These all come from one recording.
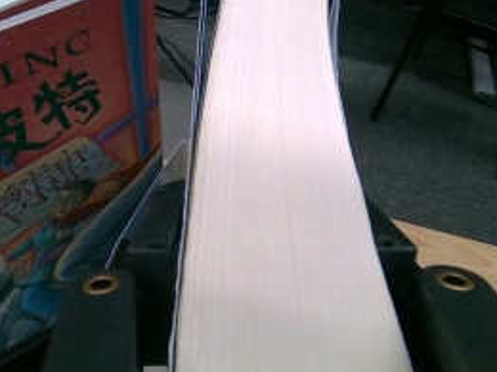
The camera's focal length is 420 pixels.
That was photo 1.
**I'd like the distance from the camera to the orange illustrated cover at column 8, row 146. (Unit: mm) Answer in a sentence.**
The estimated depth of the orange illustrated cover at column 8, row 146 from the camera is 137 mm.

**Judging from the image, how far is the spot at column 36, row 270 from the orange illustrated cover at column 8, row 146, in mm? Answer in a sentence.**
The estimated distance from the orange illustrated cover at column 8, row 146 to the spot at column 36, row 270 is 73 mm.

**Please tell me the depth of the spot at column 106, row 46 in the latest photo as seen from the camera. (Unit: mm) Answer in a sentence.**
Judging by eye, the spot at column 106, row 46 in the latest photo is 143 mm from the camera.

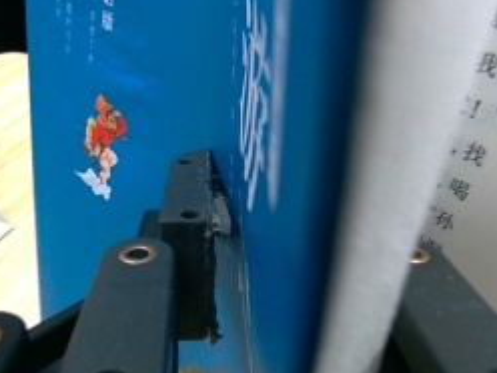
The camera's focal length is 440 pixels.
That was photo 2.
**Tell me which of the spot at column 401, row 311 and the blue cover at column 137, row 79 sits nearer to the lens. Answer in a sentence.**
Weighing the spot at column 401, row 311 against the blue cover at column 137, row 79 for camera distance, the nearer is the spot at column 401, row 311.

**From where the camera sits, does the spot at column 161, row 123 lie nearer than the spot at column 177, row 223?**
no

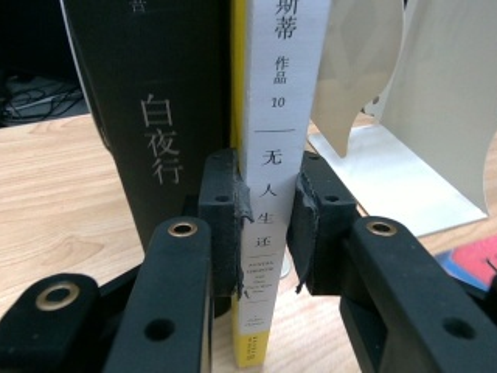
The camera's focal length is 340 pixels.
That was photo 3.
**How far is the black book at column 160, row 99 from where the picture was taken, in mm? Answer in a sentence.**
Relative to the camera, the black book at column 160, row 99 sits at a depth of 97 mm.

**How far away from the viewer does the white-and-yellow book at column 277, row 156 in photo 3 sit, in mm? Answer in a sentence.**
Judging by eye, the white-and-yellow book at column 277, row 156 in photo 3 is 87 mm from the camera.

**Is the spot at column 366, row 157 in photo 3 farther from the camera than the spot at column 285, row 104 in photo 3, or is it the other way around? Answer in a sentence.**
Between the spot at column 366, row 157 in photo 3 and the spot at column 285, row 104 in photo 3, the more distant from the lens is the spot at column 366, row 157 in photo 3.

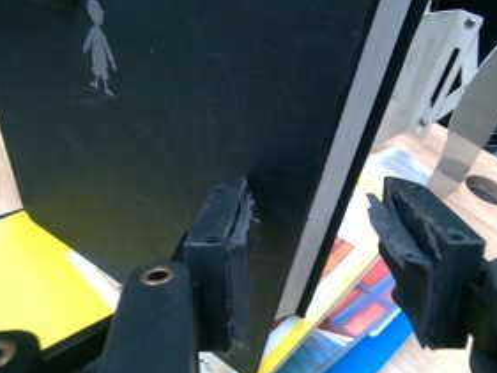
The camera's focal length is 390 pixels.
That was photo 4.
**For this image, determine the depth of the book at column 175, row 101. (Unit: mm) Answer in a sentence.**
The scene depth at the book at column 175, row 101 is 116 mm.

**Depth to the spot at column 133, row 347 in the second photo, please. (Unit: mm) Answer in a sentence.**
From where the picture was taken, the spot at column 133, row 347 in the second photo is about 55 mm away.

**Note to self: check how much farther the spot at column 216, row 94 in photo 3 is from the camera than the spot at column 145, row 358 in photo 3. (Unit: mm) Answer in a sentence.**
Compared with the spot at column 145, row 358 in photo 3, the spot at column 216, row 94 in photo 3 is farther from the lens by 46 mm.

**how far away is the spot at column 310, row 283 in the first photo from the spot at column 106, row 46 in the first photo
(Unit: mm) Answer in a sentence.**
The real-world distance between the spot at column 106, row 46 in the first photo and the spot at column 310, row 283 in the first photo is approximately 115 mm.

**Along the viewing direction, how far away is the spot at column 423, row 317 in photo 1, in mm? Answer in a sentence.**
Judging by eye, the spot at column 423, row 317 in photo 1 is 68 mm from the camera.

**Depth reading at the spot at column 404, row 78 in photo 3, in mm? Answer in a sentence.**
Relative to the camera, the spot at column 404, row 78 in photo 3 sits at a depth of 301 mm.

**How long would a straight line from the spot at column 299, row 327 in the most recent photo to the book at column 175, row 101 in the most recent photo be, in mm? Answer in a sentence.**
The distance of the spot at column 299, row 327 in the most recent photo from the book at column 175, row 101 in the most recent photo is about 111 mm.

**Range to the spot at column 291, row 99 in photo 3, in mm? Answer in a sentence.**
The picture puts the spot at column 291, row 99 in photo 3 at a depth of 78 mm.

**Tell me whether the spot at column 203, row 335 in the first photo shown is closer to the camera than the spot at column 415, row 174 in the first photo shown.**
yes

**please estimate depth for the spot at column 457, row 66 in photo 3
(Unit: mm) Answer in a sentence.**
The spot at column 457, row 66 in photo 3 appears at a camera distance of 251 mm.

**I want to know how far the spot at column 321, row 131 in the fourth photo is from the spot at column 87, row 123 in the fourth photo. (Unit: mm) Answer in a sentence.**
In the real scene, the spot at column 321, row 131 in the fourth photo and the spot at column 87, row 123 in the fourth photo are separated by 91 mm, point to point.

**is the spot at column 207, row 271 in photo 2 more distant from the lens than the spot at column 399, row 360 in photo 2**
yes

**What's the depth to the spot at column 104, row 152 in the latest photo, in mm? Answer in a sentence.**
The spot at column 104, row 152 in the latest photo appears at a camera distance of 146 mm.

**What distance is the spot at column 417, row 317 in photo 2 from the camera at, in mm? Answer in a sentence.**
Relative to the camera, the spot at column 417, row 317 in photo 2 sits at a depth of 63 mm.

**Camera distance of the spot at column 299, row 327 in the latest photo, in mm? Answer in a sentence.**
Along the camera's viewing axis, the spot at column 299, row 327 in the latest photo is 169 mm out.

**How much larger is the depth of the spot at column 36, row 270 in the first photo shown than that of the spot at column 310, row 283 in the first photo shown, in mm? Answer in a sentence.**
Compared with the spot at column 310, row 283 in the first photo shown, the spot at column 36, row 270 in the first photo shown is farther from the lens by 115 mm.

